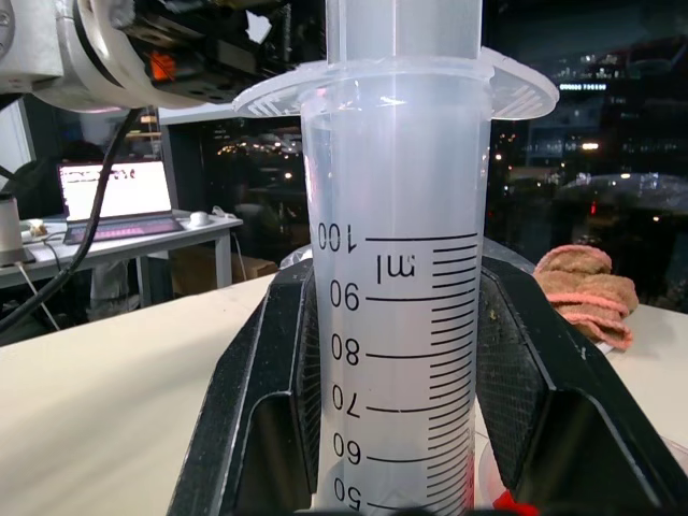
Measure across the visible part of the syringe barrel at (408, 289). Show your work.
Real span ≈ 2.9 cm
Endpoints: (317, 289), (477, 289)
Apparent span = 477 − 317 = 160 px
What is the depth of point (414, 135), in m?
0.068
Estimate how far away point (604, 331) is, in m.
0.470
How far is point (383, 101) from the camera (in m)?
0.067
